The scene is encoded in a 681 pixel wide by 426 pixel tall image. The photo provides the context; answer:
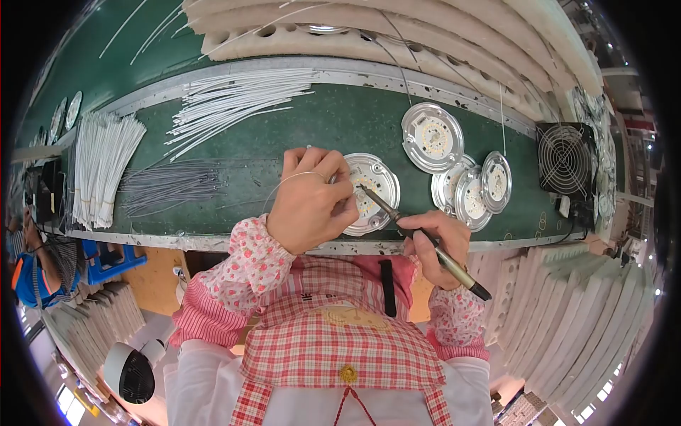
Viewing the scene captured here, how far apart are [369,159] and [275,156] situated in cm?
12.1

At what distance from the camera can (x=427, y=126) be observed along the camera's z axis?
0.273 m

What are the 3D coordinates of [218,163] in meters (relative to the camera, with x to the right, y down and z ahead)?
(-0.160, -0.078, 0.249)

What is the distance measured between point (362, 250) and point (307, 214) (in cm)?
12.0

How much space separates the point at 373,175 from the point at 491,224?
24.4 centimetres

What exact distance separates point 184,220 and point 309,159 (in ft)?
0.677

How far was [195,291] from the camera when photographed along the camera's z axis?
0.783 ft

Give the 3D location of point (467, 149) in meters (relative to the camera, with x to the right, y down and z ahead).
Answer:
(0.206, -0.118, 0.293)

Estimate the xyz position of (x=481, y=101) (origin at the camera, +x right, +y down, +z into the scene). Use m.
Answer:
(0.247, -0.211, 0.274)

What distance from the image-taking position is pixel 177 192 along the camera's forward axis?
9.77 inches

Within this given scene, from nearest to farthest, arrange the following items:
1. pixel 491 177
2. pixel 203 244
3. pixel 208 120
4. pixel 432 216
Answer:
pixel 432 216 → pixel 208 120 → pixel 203 244 → pixel 491 177

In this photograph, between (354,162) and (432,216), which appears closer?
(432,216)

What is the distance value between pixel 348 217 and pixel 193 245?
0.228 meters

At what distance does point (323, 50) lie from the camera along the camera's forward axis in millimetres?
228

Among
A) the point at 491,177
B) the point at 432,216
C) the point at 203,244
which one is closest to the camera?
the point at 432,216

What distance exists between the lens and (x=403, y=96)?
26.5 cm

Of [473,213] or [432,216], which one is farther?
[473,213]

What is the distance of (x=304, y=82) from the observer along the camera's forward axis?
24.3cm

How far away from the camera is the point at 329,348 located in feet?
0.618

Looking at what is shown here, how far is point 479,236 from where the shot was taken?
326 mm

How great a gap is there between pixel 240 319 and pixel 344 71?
1.155ft

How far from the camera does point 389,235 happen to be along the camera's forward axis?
0.986 ft

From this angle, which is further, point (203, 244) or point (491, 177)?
point (491, 177)
